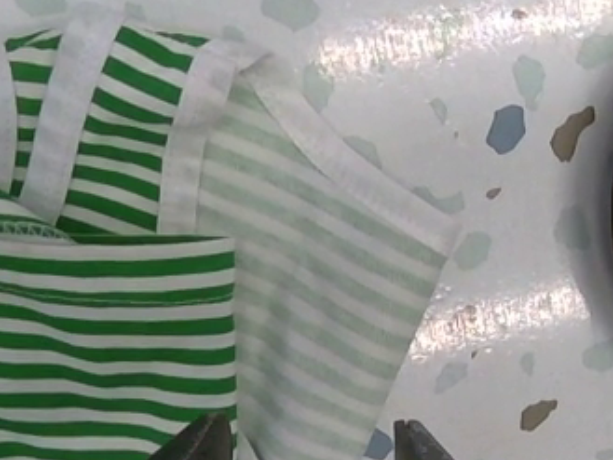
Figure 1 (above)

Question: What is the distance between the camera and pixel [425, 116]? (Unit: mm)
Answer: 234 millimeters

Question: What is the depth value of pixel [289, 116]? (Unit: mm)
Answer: 225 millimeters

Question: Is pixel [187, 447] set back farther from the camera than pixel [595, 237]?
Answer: no

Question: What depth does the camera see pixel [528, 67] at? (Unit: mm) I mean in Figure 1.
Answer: 234 millimeters

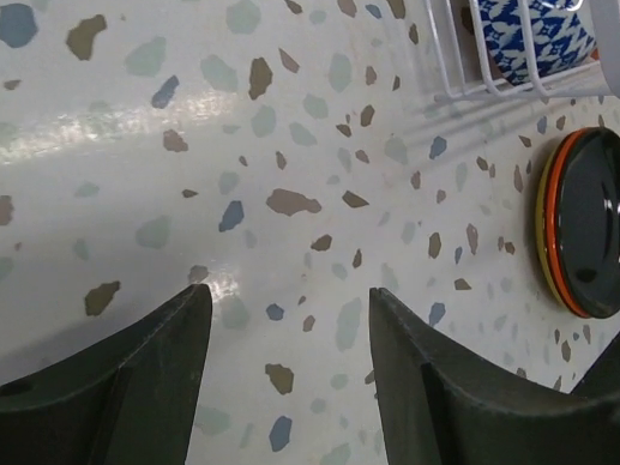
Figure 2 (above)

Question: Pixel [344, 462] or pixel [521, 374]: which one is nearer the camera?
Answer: pixel [344, 462]

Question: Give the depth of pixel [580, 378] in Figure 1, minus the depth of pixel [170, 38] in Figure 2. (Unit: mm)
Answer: 57 millimeters

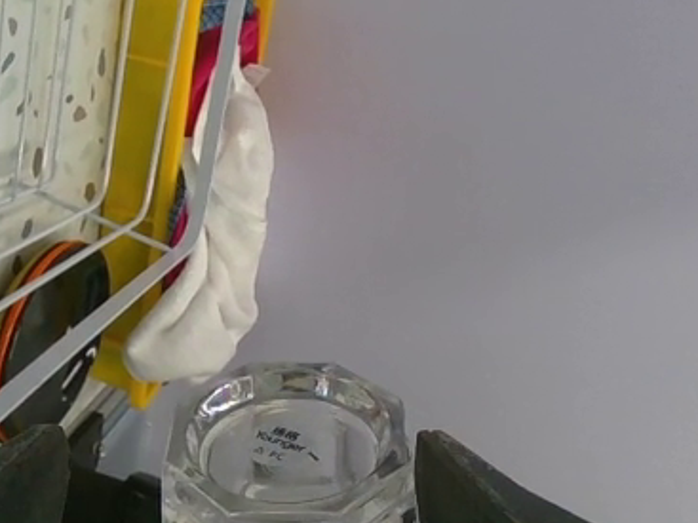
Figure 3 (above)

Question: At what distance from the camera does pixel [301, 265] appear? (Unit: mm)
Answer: 847 millimeters

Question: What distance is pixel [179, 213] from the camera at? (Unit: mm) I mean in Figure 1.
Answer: 230 millimeters

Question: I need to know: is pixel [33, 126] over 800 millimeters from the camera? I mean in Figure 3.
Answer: no

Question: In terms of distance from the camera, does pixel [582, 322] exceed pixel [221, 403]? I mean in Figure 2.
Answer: yes

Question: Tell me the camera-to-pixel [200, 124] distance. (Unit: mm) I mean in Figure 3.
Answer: 600 millimeters

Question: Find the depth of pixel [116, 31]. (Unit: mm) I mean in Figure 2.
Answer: 176 millimeters

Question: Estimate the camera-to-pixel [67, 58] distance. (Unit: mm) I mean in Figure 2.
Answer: 166 millimeters

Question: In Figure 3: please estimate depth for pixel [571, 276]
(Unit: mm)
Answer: 805 millimeters

